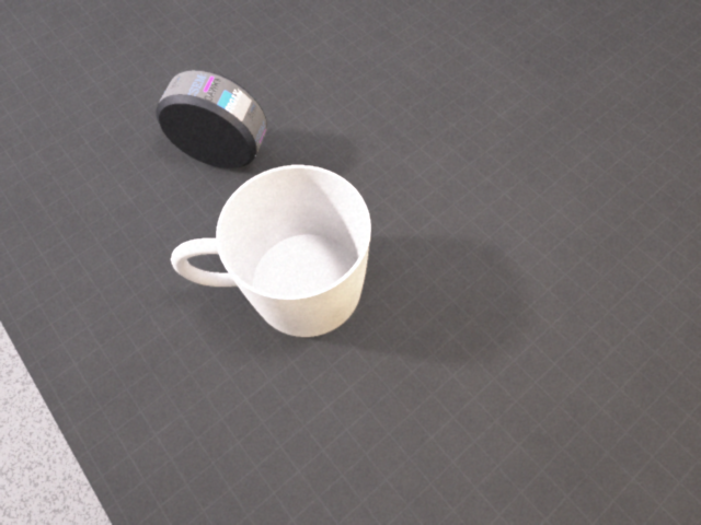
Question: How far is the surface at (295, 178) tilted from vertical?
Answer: ~2 deg

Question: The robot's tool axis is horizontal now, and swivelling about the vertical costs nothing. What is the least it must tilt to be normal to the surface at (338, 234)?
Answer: ~5 deg

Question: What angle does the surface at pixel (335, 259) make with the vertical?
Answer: ~90 deg

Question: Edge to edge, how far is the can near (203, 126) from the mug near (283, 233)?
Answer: ~0.068 m

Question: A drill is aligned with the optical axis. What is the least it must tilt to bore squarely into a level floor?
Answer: ~27 deg

